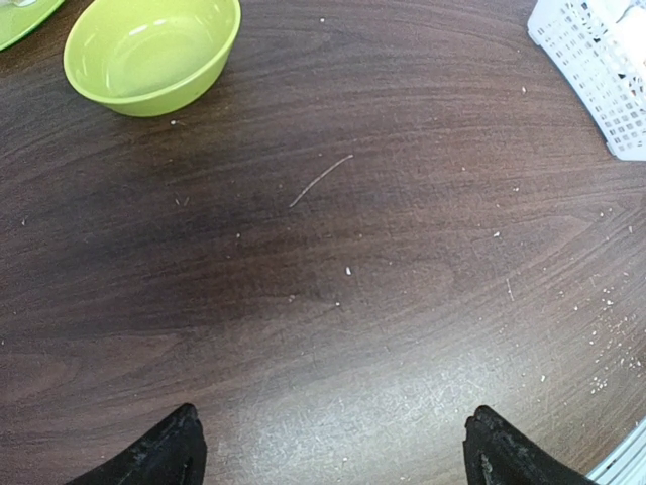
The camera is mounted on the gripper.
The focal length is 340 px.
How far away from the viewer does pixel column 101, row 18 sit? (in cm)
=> Somewhere near 15.3 cm.
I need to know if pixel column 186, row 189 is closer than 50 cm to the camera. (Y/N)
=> Y
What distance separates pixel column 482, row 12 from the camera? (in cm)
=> Approximately 27.4 cm.
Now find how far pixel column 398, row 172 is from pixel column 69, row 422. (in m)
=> Just about 0.287 m.
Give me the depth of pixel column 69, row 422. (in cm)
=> Somewhere near 16.1 cm.
